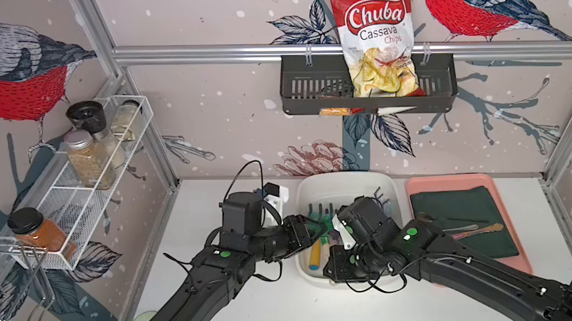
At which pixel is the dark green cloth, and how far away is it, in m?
(465, 204), 1.158 m
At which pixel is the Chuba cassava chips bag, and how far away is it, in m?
(374, 18), 0.829 m
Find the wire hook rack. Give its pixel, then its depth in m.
(9, 286), 0.680 m
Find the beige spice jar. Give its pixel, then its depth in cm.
(88, 158), 72.5 cm
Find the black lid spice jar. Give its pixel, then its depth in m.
(89, 116), 0.740 m
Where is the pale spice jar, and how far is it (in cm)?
(126, 119), 86.9 cm
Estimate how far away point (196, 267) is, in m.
0.594
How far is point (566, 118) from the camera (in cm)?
113.3
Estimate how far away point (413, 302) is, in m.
0.947
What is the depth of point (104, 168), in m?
0.758
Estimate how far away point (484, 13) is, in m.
0.917
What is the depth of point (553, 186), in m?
1.272
